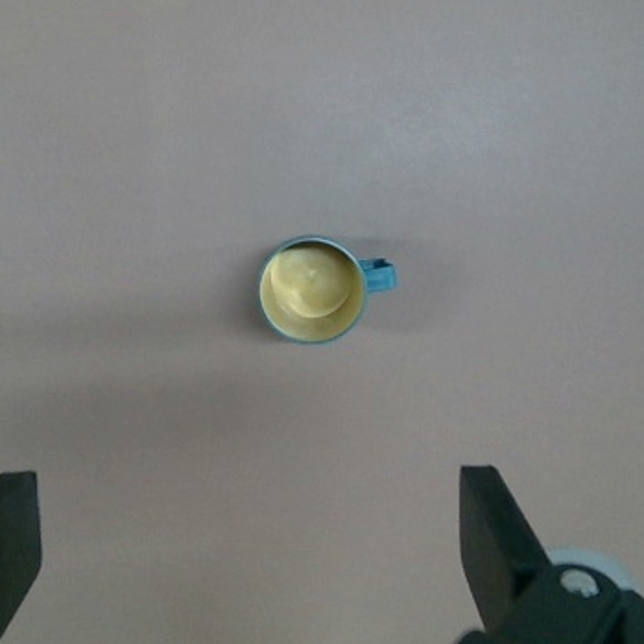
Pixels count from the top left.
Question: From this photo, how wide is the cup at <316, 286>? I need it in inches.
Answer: The cup at <316, 286>: about 3 inches.

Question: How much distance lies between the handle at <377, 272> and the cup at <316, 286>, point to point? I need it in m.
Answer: They're about 0.06 metres apart.

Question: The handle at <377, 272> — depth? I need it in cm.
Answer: I'd estimate 59 centimetres.

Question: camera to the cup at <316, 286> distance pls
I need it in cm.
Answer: Somewhere near 62 centimetres.

